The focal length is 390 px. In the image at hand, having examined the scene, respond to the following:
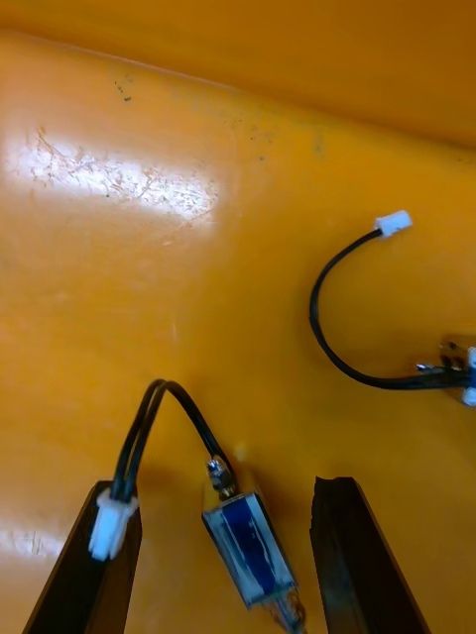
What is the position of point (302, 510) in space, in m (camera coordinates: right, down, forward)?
(0.022, 0.060, 0.113)

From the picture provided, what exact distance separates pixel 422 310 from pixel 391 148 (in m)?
0.045

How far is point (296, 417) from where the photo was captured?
0.363ft

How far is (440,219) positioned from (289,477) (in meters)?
0.084

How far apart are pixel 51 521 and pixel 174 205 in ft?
0.324

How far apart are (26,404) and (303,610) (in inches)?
3.85

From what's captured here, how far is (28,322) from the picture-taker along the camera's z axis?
10.9 centimetres

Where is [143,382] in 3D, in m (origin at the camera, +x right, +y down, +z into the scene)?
(-0.024, 0.021, 0.110)

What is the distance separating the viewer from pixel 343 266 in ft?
0.349

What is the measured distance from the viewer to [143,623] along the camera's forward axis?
0.117 meters

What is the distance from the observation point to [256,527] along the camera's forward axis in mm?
98

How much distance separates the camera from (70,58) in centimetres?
10.3

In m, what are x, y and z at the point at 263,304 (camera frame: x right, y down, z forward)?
(0.010, -0.001, 0.108)

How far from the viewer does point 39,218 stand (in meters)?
0.106

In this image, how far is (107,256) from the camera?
10.7 centimetres

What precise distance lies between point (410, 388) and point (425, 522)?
0.157ft

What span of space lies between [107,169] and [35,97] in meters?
0.027

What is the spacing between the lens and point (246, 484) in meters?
0.109
